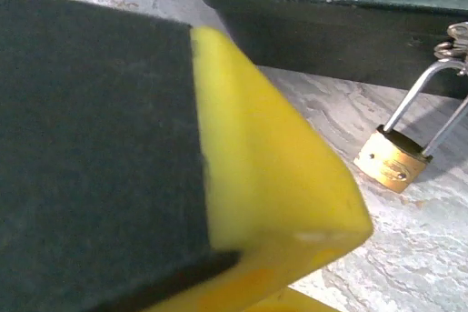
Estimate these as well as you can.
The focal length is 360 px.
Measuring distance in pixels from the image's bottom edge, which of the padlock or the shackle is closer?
the padlock
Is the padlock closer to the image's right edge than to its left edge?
yes
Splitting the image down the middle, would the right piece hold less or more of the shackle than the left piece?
more
